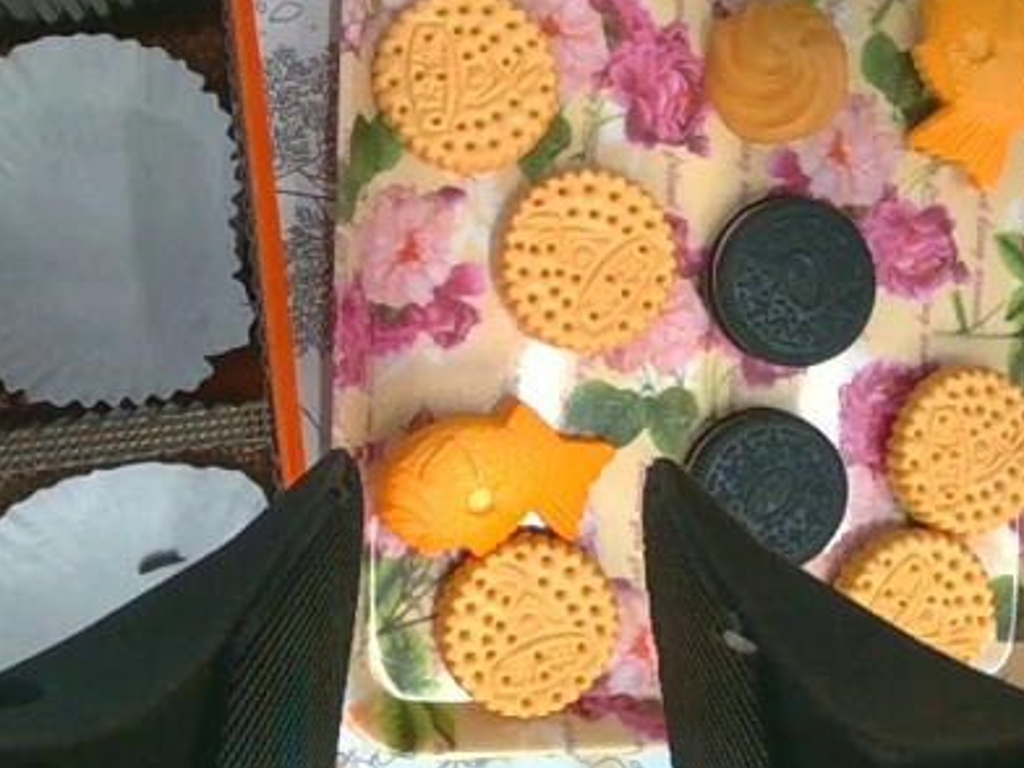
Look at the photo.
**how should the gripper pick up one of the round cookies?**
Grip it gently by its edges, since a cookie could crack if squeezed hard.

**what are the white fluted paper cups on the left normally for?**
holding baked goods or sweets

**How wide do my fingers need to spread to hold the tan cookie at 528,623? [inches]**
About 1.9 inches.

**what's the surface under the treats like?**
It's a shiny tray printed with pink flowers and green leaves.

